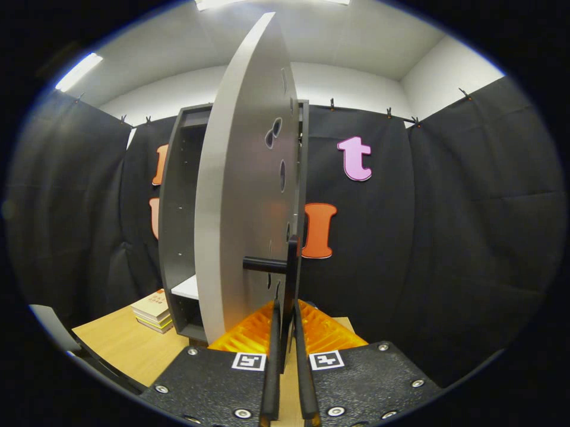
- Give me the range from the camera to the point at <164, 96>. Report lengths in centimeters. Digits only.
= 115.8
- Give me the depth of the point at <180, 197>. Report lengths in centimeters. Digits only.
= 55.4
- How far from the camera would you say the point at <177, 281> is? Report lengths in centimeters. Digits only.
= 52.0
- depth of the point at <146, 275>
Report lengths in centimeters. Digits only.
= 99.0
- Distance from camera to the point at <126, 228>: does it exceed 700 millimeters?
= Yes
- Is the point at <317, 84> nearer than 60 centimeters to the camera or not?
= No
